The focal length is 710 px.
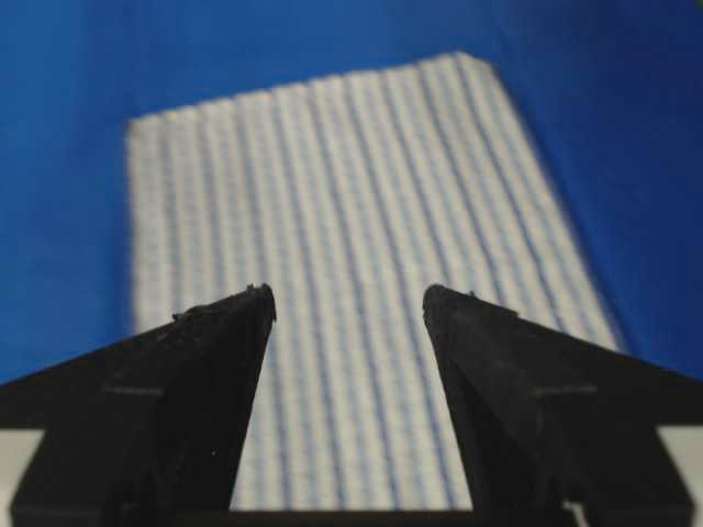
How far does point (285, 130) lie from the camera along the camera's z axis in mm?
497

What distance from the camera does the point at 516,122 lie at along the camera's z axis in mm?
487

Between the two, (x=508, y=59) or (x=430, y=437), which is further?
(x=508, y=59)

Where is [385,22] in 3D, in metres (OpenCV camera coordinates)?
(0.030, -0.196, 0.556)

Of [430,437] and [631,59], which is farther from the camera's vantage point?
[631,59]

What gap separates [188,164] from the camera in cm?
48.5

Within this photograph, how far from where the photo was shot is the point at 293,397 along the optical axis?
1.261ft

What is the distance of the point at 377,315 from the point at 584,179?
0.541 feet

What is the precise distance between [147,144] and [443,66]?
0.721ft

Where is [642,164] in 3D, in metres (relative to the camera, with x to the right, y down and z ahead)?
(0.189, -0.071, 0.458)

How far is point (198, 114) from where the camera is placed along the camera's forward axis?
51.1 centimetres

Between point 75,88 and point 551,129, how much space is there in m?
0.349

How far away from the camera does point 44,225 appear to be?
18.19 inches

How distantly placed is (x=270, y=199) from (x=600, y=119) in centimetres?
22.9

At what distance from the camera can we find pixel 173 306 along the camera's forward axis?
421mm

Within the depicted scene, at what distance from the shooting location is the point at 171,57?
1.800ft

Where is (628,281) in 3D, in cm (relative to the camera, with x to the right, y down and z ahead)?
(16.2, 0.5, 41.1)

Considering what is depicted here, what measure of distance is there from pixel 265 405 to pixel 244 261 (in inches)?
3.79

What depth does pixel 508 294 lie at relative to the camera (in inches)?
16.21

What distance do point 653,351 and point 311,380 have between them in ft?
0.610
